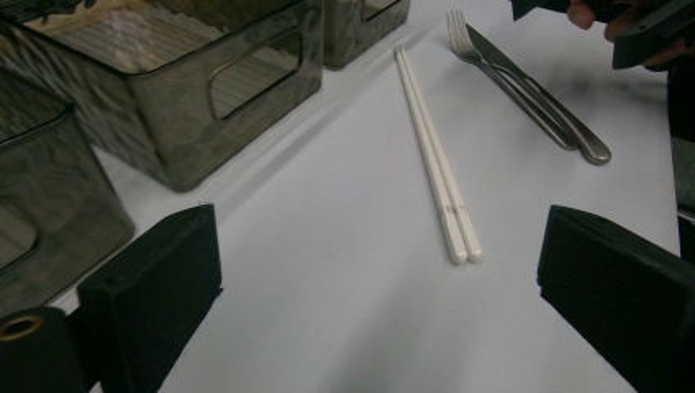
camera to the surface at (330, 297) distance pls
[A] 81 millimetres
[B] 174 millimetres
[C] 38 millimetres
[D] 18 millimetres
B
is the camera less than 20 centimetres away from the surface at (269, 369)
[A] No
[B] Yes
B
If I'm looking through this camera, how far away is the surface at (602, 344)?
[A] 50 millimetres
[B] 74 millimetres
B
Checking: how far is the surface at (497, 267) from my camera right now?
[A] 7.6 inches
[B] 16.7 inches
A
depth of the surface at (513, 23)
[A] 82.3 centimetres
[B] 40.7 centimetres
B
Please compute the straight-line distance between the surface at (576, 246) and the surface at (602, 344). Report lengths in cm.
2.1 centimetres
